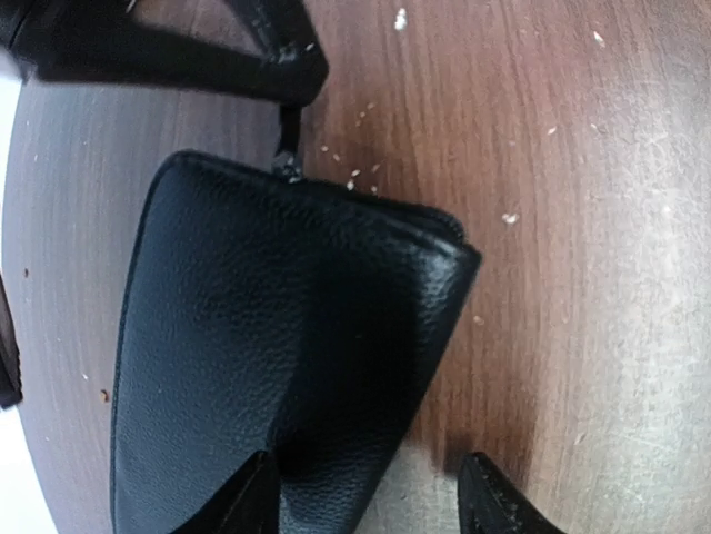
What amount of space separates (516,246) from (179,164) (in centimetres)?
10.4

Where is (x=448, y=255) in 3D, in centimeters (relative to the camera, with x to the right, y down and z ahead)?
(1.9, -0.5, 8.3)

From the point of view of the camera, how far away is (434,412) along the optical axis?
107 millimetres

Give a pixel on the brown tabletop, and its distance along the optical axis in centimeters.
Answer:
(600, 277), 8.7 centimeters

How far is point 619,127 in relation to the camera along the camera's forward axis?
0.082 metres

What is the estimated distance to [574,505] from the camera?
0.291ft

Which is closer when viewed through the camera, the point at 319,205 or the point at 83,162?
the point at 319,205

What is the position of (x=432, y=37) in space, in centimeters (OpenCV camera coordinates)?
(2.2, -7.7, 10.2)

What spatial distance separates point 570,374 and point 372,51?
11.8cm

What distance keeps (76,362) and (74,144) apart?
158mm

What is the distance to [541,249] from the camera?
93 millimetres

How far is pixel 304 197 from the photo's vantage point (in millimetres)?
92

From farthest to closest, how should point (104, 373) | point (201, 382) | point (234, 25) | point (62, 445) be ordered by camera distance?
point (62, 445) → point (104, 373) → point (234, 25) → point (201, 382)

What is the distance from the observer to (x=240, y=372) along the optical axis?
0.101 metres

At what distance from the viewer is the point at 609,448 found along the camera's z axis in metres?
0.085

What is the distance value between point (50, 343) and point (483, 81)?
13.66 inches

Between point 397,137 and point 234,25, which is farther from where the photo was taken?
point 234,25

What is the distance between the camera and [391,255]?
0.086m
